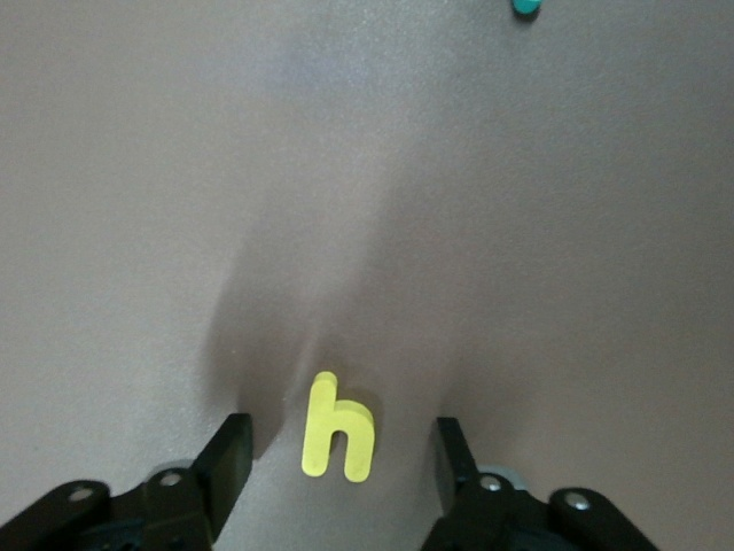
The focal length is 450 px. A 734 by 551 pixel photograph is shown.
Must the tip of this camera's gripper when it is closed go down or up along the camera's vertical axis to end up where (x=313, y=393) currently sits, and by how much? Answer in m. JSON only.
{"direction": "up", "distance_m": 0.025}

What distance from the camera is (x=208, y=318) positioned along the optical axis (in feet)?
0.490

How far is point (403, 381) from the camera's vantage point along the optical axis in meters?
0.151

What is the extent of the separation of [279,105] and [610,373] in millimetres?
142

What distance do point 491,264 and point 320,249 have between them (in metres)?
0.057

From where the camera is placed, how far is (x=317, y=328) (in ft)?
0.490

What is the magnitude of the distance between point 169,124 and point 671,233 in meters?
0.168

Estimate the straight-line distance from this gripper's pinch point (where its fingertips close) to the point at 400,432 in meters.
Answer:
0.025

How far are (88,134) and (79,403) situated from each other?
0.299 ft

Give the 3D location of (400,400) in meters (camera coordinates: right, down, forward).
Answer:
(0.010, 0.041, 0.152)

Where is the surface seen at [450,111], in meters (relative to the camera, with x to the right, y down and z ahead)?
(0.025, -0.054, 0.141)

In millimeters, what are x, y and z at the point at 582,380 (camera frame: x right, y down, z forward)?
(72, 34, 151)

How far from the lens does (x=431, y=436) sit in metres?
0.153

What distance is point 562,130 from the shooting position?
0.142 m

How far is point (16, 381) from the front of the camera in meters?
0.153

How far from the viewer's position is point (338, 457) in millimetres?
155

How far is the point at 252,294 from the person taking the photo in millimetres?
148

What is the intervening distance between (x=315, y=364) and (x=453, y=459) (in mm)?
54

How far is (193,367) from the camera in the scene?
151mm

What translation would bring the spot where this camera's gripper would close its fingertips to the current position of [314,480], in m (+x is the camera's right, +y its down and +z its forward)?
(-0.009, 0.008, -0.009)

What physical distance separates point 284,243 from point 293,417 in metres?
0.060

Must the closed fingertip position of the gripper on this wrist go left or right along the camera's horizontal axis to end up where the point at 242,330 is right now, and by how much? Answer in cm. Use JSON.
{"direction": "left", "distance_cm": 3.3}
